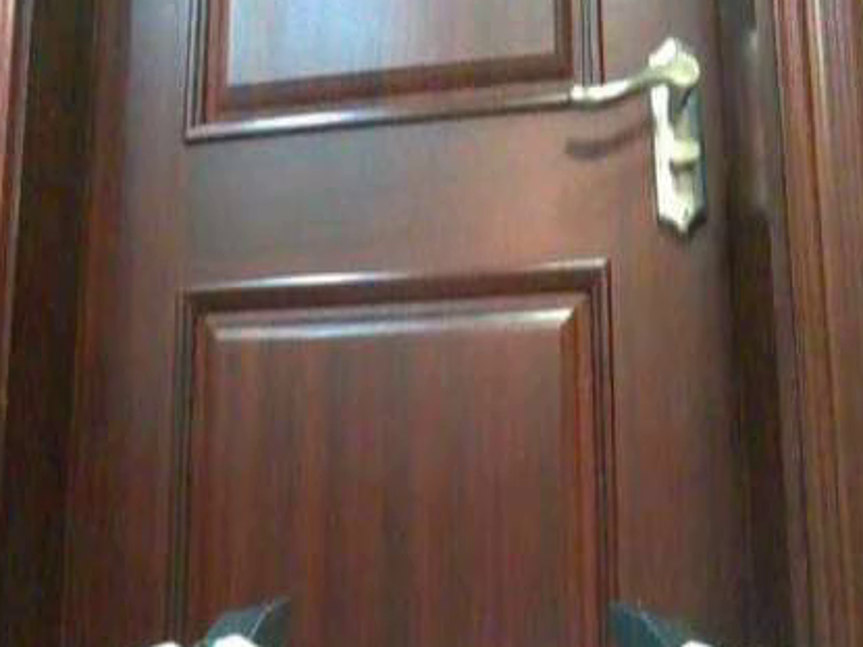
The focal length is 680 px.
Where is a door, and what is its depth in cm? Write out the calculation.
Position in the image: (387, 452)
Opposite edges: (75, 384), (733, 384)
Span in pixels = 733 - 75 = 658 px
True span ≈ 66.7 cm
Distance = focal length * true span / span in pixels = 680 * 66.7 / 658 = 68.9 cm
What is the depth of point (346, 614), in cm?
66.2
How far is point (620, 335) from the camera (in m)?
0.651
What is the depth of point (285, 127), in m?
0.727
